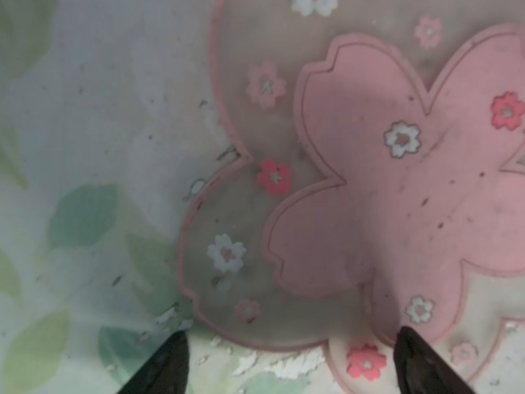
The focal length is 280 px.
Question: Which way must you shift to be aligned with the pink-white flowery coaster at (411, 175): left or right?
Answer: Right

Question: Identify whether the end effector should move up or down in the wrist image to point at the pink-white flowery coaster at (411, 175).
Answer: Up

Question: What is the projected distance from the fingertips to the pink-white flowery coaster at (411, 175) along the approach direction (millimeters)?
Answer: Approx. 17 mm

